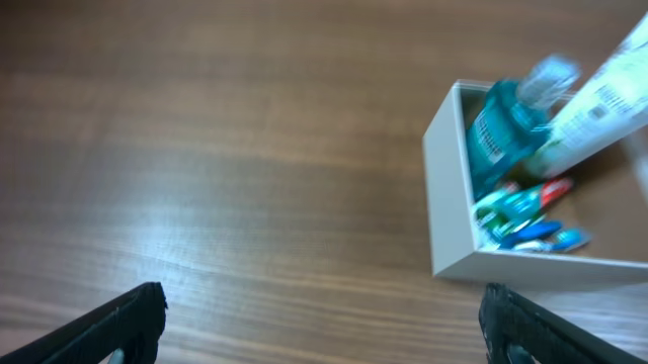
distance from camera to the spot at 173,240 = 35.7 cm.
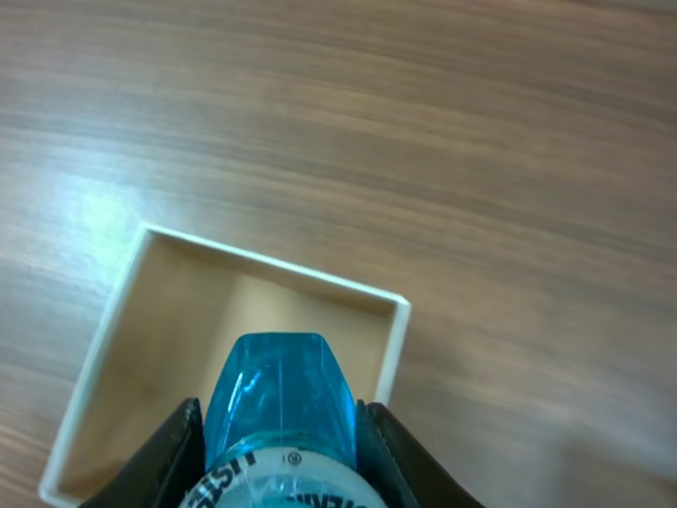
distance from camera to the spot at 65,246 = 40.5 cm.
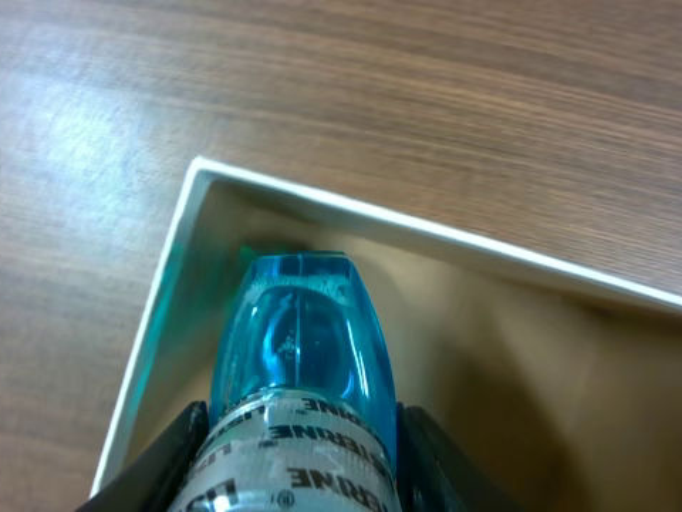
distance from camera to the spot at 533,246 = 23.5 cm.
